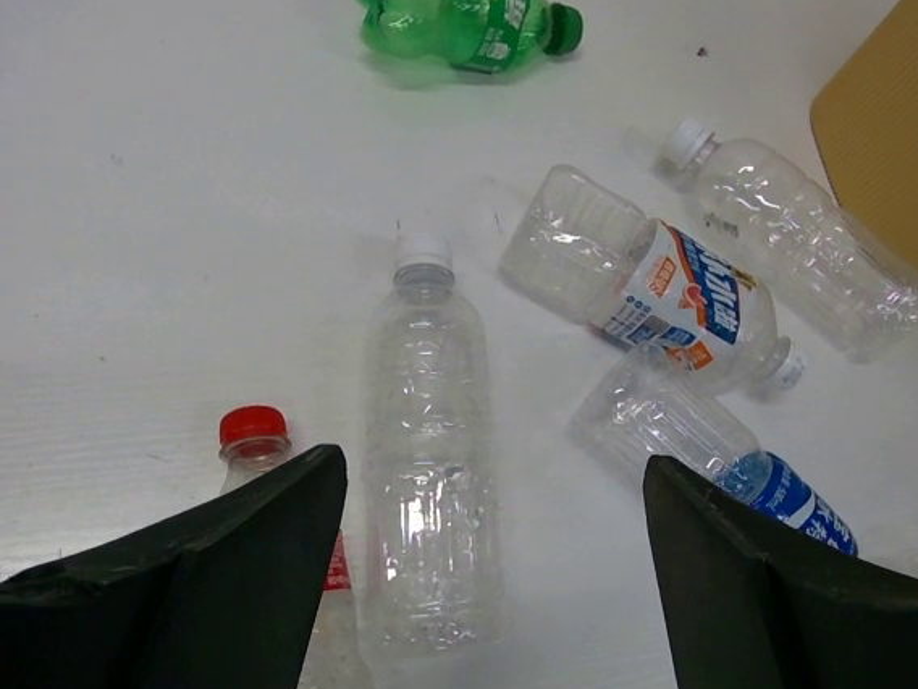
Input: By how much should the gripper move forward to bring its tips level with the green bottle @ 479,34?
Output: About 341 millimetres.
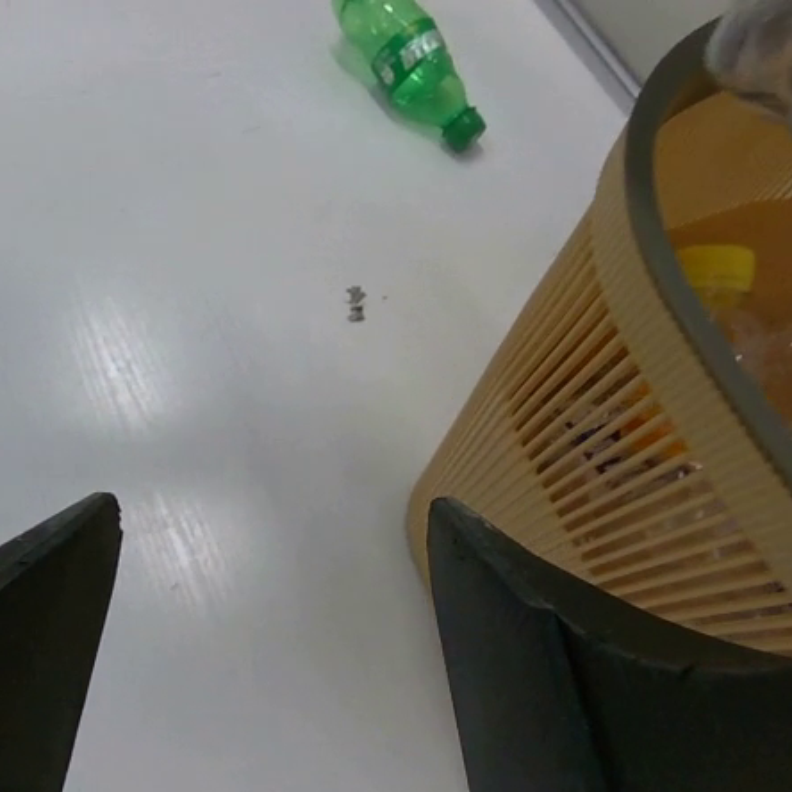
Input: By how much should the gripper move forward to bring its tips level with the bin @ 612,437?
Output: About 43 millimetres.
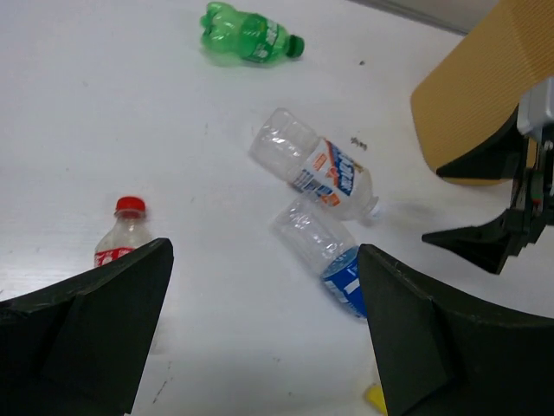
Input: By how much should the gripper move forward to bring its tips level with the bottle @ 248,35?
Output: About 395 millimetres.
